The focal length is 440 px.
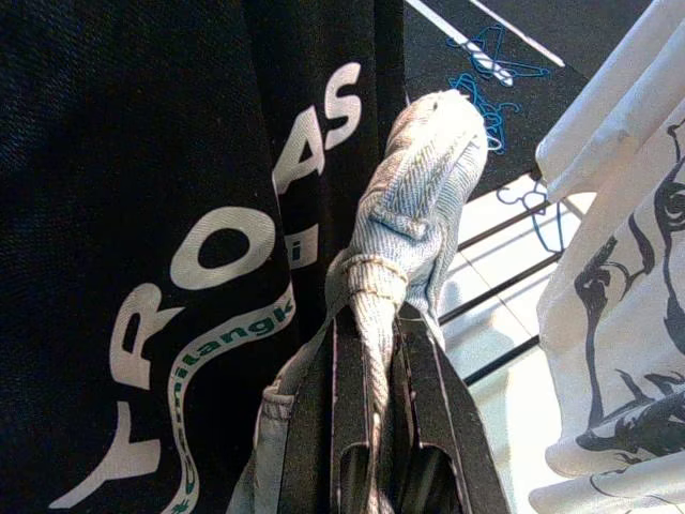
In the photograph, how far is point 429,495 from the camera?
70mm

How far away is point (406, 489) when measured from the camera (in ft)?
0.237

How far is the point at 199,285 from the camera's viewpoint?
159 millimetres

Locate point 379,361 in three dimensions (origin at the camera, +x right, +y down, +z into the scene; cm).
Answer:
(0.6, 2.0, 7.9)

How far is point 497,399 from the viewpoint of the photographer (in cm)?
80.9

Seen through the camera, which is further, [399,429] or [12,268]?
[12,268]

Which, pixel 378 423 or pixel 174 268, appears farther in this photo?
pixel 174 268

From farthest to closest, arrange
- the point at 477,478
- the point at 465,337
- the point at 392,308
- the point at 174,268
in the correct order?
the point at 465,337
the point at 174,268
the point at 392,308
the point at 477,478

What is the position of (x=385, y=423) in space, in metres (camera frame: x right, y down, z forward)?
(0.007, 0.029, 0.074)

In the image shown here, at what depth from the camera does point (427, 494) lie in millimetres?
70

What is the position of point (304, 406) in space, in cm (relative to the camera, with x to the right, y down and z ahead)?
(-0.7, 2.6, 7.3)

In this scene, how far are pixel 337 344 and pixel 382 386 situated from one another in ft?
0.037

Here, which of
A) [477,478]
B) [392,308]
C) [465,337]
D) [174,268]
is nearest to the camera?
[477,478]

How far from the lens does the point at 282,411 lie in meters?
0.090

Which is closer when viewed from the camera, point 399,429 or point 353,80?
point 399,429

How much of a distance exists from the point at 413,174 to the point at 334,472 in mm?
61

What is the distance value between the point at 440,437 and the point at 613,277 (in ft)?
1.415

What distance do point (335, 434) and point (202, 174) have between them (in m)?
0.082

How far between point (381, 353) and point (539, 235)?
95.8 centimetres

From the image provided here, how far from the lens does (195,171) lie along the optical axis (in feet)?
0.385

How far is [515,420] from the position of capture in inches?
31.25

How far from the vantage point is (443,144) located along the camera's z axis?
10.2cm

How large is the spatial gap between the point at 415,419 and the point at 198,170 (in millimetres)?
86
